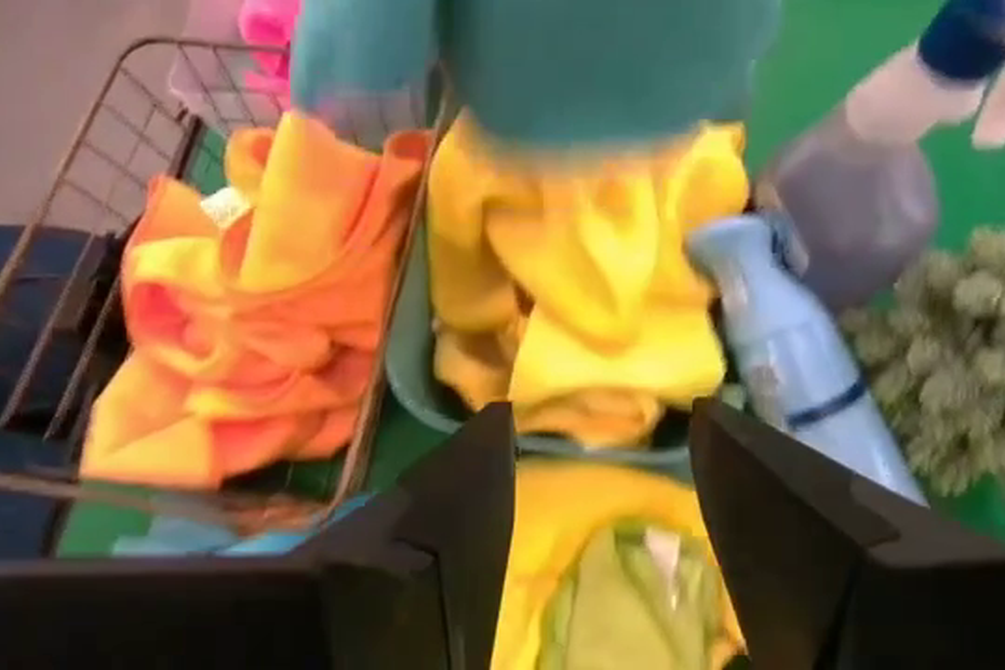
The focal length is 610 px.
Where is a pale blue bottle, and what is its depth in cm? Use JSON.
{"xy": [786, 354], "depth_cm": 32.8}
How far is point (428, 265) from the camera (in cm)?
35.4
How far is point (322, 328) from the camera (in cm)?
35.4
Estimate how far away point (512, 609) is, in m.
0.346
